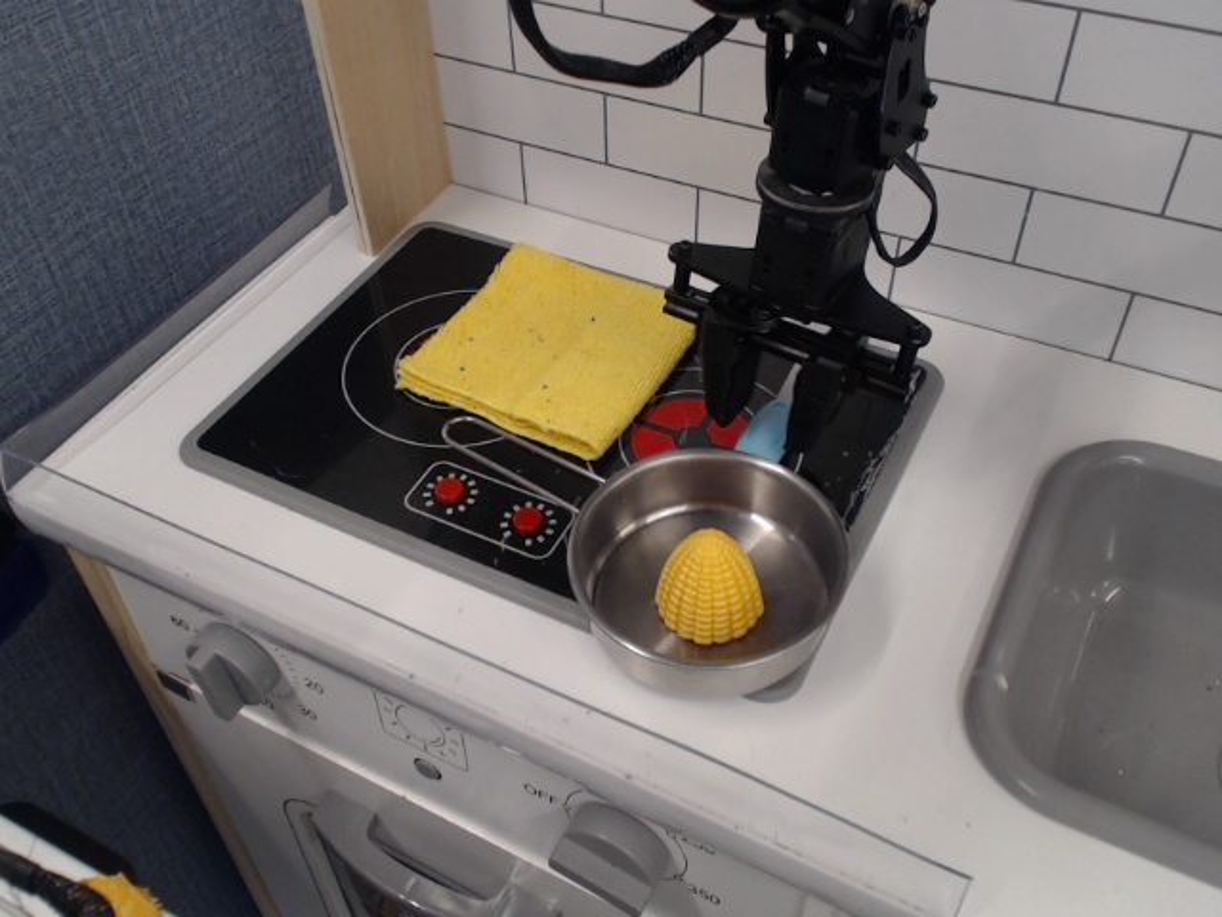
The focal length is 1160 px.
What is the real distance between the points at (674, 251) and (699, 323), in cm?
3.1
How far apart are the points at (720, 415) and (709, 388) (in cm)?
1.3
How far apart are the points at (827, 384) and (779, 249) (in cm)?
5.5
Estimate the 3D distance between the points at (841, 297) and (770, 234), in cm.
4.0
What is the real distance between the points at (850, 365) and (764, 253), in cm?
5.2
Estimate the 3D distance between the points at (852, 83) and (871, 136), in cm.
1.8
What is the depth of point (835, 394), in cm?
42.6
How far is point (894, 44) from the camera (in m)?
0.337
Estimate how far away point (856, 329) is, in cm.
41.1
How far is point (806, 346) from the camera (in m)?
0.432
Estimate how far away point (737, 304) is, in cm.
43.6
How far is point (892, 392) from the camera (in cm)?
42.5
